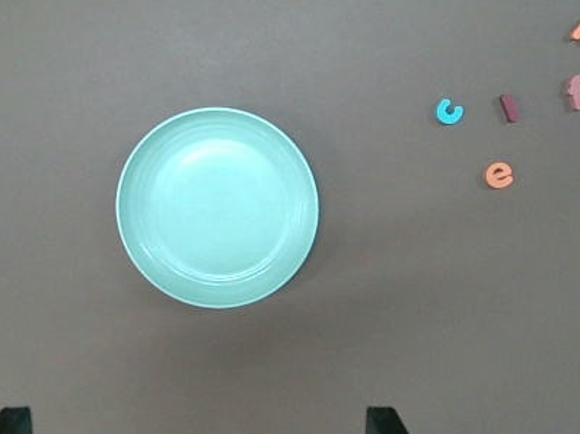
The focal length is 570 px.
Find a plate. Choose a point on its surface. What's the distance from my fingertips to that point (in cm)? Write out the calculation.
Where the fingertips would meet: pixel (200, 419), depth ≈ 16.4 cm
Plate: pixel (217, 200), depth ≈ 56.8 cm
Forward = object depth - fingertip depth = 56.8 - 16.4 = 40.4 cm
Right of the fingertips ≈ -0.8 cm
Down from the fingertips ≈ -6.8 cm
Straight-line distance = √(forward² + right² + down²) = √(40.4² + (-0.8)² + (-6.8)²) = 41.0 cm
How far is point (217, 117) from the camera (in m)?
0.545
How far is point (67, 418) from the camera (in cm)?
61.1
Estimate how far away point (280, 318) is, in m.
0.586
